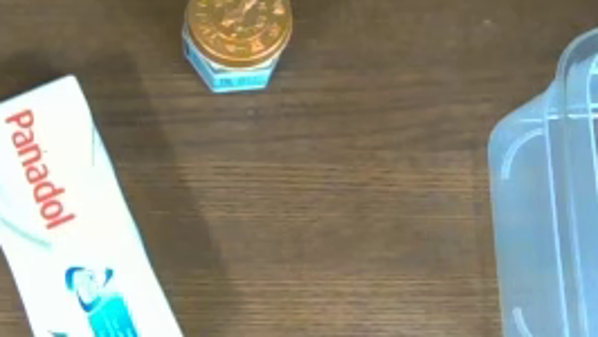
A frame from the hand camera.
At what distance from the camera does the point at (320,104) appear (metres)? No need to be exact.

around 0.32 metres

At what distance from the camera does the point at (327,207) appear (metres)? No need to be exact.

around 0.31 metres

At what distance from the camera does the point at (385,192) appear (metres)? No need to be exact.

around 0.32 metres

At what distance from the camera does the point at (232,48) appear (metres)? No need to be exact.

around 0.27 metres

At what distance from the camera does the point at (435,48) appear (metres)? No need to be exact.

around 0.33 metres

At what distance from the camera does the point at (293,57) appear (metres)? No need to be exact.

around 0.32 metres

